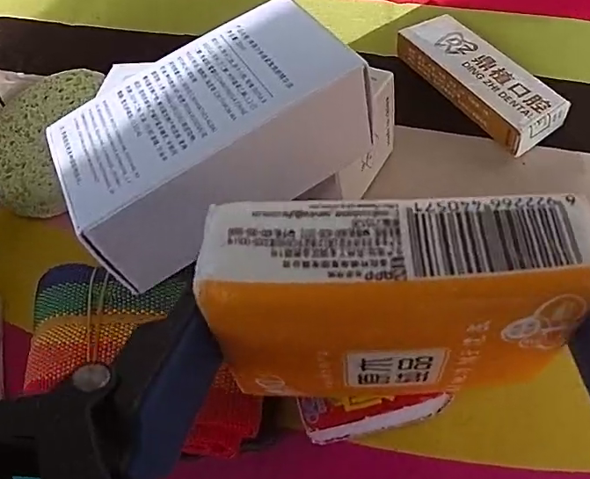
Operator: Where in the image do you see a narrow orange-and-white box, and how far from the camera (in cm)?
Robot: x=484, y=84, 19.8 cm
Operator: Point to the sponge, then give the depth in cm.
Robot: x=35, y=141, 21.6 cm
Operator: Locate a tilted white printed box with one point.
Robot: x=215, y=150
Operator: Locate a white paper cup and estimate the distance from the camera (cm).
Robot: no white paper cup visible
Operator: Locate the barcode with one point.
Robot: x=492, y=237
